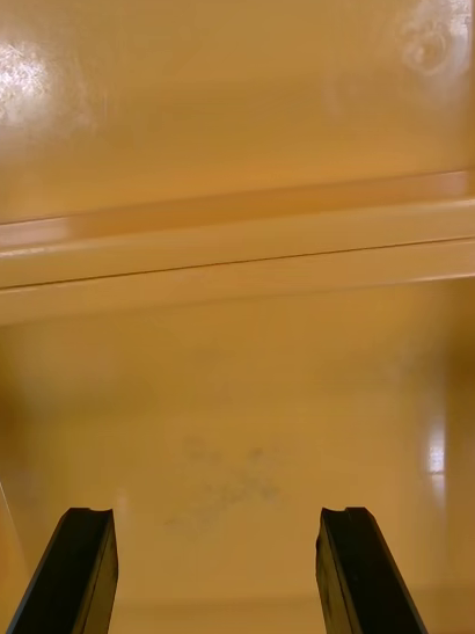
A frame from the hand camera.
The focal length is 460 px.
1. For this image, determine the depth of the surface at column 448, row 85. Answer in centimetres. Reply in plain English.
The camera is separated from the surface at column 448, row 85 by 21.2 centimetres.
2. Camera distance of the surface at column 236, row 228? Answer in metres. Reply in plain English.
The distance from the camera to the surface at column 236, row 228 is 0.170 metres.
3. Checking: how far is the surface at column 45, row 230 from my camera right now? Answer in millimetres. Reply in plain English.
The camera sees the surface at column 45, row 230 at a depth of 203 millimetres.
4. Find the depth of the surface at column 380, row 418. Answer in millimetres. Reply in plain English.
Measured from the camera, the surface at column 380, row 418 is 269 millimetres away.
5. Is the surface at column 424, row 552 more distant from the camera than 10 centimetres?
yes
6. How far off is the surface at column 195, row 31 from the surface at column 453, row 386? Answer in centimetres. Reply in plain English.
Straight-line distance, the surface at column 453, row 386 to the surface at column 195, row 31: 22.9 centimetres.
